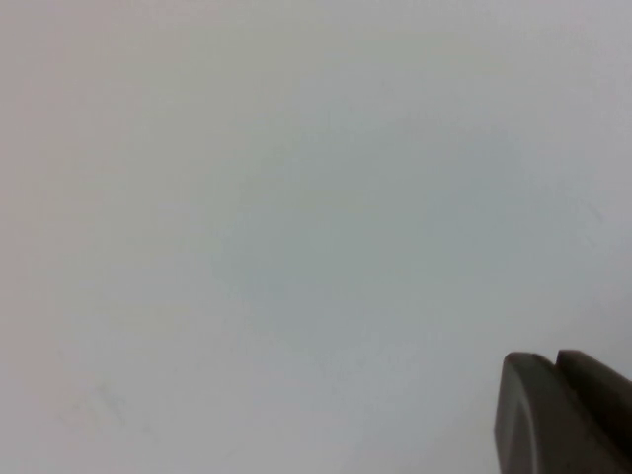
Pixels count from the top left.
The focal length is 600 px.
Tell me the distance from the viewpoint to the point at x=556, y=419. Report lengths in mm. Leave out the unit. 88
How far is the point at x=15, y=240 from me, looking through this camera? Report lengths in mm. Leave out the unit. 299
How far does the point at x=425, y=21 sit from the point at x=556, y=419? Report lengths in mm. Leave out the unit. 239
